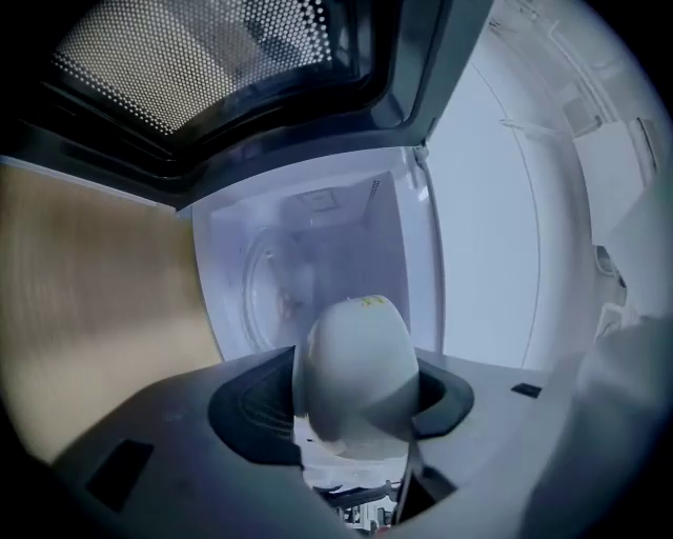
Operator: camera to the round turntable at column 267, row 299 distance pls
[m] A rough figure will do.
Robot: 0.20 metres
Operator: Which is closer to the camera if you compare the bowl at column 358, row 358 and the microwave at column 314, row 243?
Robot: the bowl
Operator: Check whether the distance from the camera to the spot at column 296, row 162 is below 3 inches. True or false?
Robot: false
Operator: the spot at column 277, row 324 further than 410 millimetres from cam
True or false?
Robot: false
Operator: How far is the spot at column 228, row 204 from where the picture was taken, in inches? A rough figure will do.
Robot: 5 inches
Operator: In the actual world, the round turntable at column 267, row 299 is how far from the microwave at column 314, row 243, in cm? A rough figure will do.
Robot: 21 centimetres
